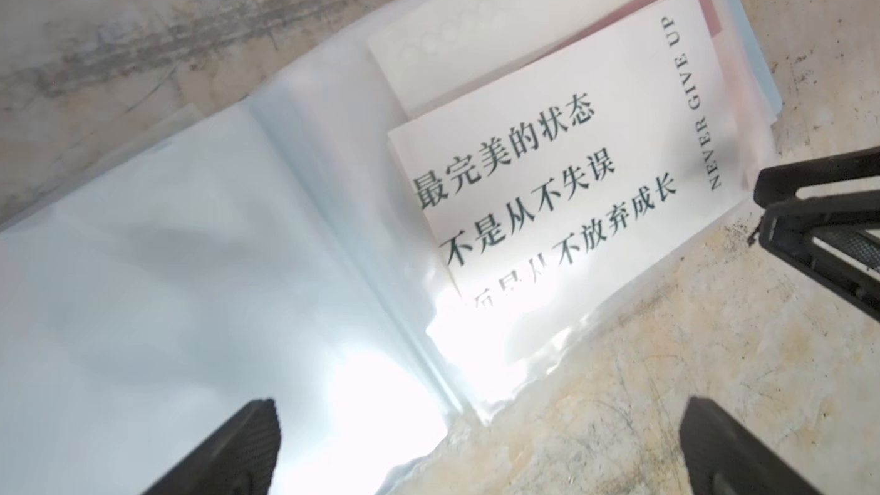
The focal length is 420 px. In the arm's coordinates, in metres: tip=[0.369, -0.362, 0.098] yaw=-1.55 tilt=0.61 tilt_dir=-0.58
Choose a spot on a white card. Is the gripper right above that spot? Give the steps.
White card: at (558, 172)
Going straight down, the gripper lands at: (424, 345)
Offset right in the picture ~ 0.049 m
Offset up in the picture ~ 0.057 m
Picture right, in the arm's axes = (cos(yaw), sin(yaw)) = (cos(-1.55), sin(-1.55)) = (0.021, -1.000)
Picture up, in the arm's axes = (-sin(yaw), cos(yaw)) = (1.000, 0.021)
Move = offset right * picture right + offset up * picture up = 0.049 * (0.021, -1.000) + 0.057 * (1.000, 0.021) = (0.058, -0.048) m
Goal = tip + move = (0.369, -0.362) + (0.058, -0.048) = (0.427, -0.410) m
Distance to move = sqrt(0.058**2 + (-0.048)**2) = 0.075 m
Lined up (within 0.02 m)? 0.075 >= 0.02, so no
